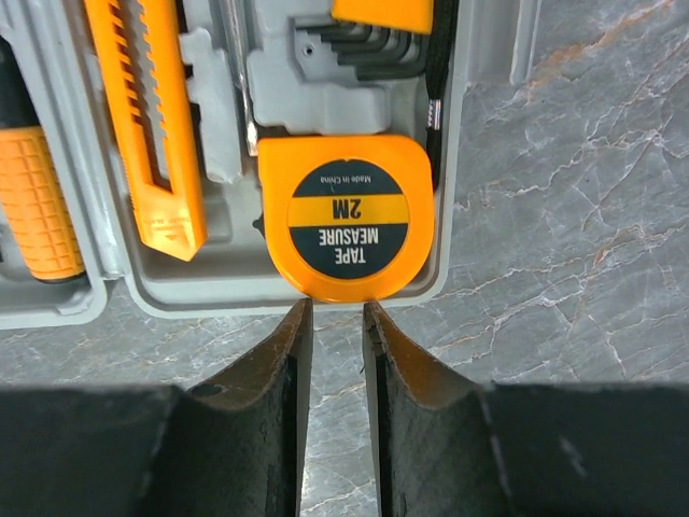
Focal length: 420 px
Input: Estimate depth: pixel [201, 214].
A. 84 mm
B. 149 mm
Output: B.
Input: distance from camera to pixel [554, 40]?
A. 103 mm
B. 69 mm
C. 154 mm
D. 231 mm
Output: C.
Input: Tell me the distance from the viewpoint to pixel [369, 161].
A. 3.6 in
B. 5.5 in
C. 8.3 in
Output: B.
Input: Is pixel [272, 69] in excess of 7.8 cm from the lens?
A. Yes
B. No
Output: A.
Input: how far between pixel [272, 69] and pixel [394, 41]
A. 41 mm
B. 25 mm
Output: A.
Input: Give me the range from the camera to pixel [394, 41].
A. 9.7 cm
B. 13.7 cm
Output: B.
